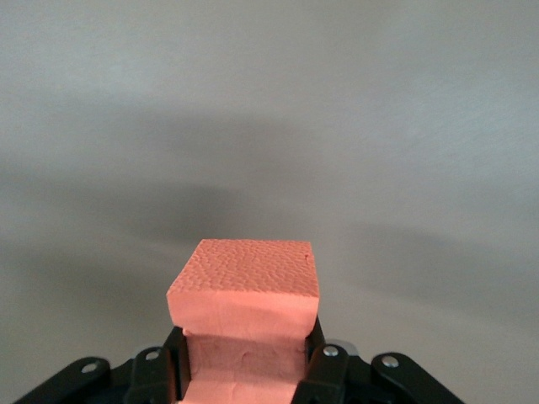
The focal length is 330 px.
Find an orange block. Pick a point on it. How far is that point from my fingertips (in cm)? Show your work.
Where the fingertips would meet: pixel (250, 321), depth ≈ 16.4 cm
Orange block: pixel (242, 299), depth ≈ 12.1 cm
Forward = object depth − fingertip depth = 12.1 − 16.4 = -4.3 cm
Right of the fingertips ≈ 0.0 cm
Down from the fingertips ≈ -2.4 cm
Total distance = √(forward² + right² + down²) = √((-4.3)² + 0.0² + (-2.4)²) = 4.9 cm
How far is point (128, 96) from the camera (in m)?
0.33
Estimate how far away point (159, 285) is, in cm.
38.0
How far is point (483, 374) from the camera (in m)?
0.34
